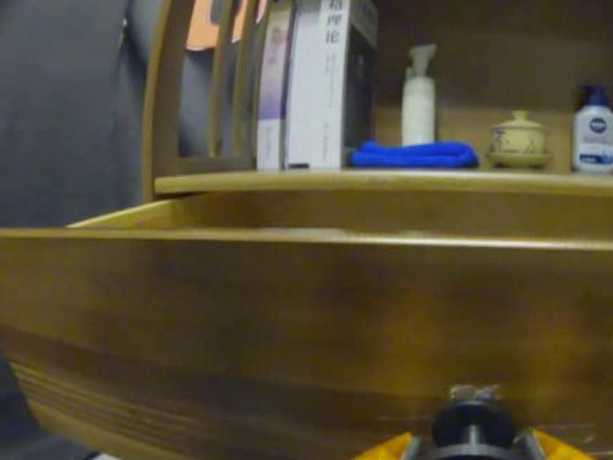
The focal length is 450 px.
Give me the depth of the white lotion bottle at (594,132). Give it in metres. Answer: 0.500m
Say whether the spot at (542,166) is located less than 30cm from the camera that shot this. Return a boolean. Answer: false
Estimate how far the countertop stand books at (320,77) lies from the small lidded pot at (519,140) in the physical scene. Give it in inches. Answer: 10.2in
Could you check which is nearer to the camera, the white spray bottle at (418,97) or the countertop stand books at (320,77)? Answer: the countertop stand books
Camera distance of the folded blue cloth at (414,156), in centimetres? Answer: 48.9cm
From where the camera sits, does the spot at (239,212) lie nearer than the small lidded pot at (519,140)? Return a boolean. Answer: true
